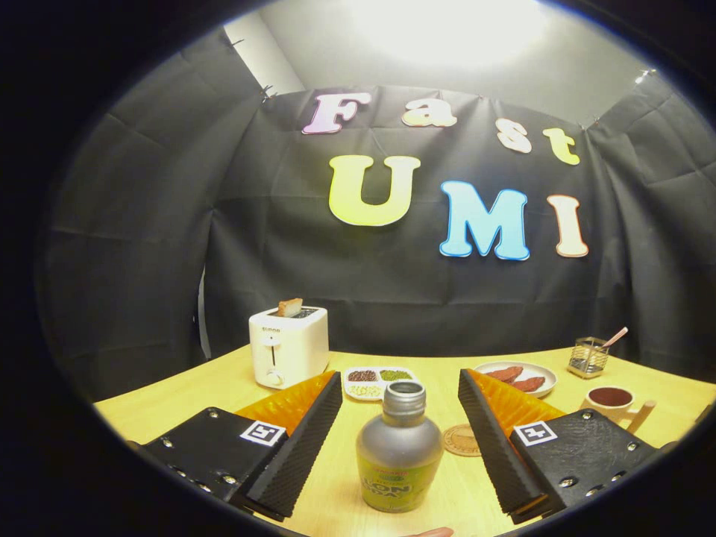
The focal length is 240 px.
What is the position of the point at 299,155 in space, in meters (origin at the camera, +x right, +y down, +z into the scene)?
(-0.233, -0.470, 0.793)

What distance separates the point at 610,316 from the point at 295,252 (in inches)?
49.57

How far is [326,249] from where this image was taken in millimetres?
749

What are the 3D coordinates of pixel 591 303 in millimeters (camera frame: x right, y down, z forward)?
(885, 147, 611)

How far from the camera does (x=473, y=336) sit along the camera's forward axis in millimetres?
673

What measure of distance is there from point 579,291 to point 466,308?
0.49 metres

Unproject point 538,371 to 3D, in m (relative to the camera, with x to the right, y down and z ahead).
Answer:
(0.403, 0.275, 0.401)

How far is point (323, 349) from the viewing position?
534 millimetres

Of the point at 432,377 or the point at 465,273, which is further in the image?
the point at 465,273

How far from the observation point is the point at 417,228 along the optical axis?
71.8 centimetres

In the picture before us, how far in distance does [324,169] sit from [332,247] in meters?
0.32

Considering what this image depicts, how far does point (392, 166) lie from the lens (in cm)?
74.4

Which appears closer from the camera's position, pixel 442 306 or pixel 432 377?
pixel 432 377

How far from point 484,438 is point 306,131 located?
1.06 meters

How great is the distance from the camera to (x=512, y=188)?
688 mm

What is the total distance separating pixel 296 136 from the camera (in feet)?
2.65

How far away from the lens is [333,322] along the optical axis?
733 mm

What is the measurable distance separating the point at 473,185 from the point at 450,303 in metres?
0.46

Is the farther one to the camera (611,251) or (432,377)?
(611,251)

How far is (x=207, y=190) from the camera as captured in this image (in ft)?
2.50

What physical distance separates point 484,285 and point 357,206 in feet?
1.60
